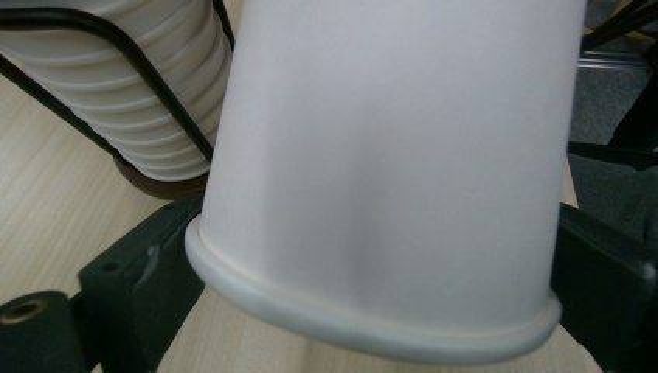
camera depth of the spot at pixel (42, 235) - 0.21 metres
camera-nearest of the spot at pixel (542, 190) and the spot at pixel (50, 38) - The spot at pixel (542, 190)
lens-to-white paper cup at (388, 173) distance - 0.06 metres
